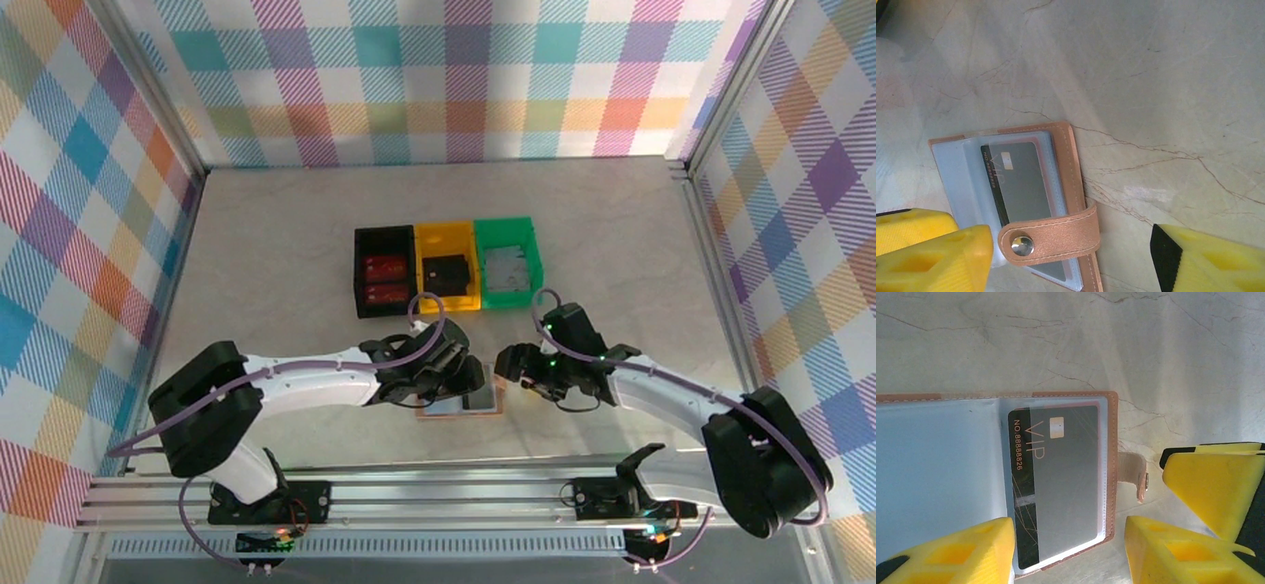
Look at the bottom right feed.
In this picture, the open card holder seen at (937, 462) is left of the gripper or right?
left

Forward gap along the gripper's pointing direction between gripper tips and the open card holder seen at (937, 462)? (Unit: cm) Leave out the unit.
1.2

